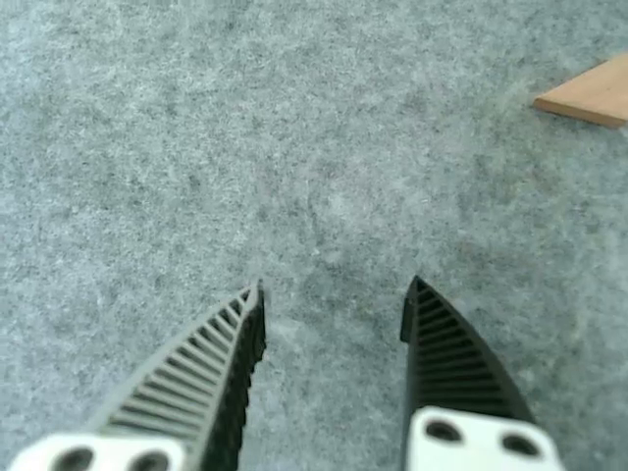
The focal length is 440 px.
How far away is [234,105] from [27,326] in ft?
0.373

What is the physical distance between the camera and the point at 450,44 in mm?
166

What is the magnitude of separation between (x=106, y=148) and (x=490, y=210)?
14.7cm

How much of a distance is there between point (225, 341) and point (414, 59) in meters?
0.126

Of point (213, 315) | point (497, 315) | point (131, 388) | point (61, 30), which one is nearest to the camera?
point (131, 388)

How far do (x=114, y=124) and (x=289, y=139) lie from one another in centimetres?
7.1

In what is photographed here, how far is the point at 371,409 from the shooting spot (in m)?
0.149

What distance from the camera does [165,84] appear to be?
0.177 metres

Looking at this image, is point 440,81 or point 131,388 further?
point 440,81

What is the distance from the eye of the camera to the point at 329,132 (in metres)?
0.166

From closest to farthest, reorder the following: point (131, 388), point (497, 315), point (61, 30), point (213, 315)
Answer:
1. point (131, 388)
2. point (213, 315)
3. point (497, 315)
4. point (61, 30)

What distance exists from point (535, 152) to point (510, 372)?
7.6 cm

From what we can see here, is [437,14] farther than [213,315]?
Yes

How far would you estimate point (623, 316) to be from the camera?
0.476 feet

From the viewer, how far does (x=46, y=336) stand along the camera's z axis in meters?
0.165

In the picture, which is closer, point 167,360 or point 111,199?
point 167,360

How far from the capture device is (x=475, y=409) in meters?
0.082

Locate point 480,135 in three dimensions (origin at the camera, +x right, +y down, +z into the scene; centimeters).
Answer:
(6.0, -3.7, 15.9)

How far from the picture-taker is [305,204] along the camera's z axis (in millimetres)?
163

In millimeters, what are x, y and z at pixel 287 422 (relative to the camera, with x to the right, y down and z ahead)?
(-9, 62, 151)

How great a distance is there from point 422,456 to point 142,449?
44 millimetres

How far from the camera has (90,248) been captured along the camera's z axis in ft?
0.553

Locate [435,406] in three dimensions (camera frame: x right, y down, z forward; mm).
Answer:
(23, 31, 83)
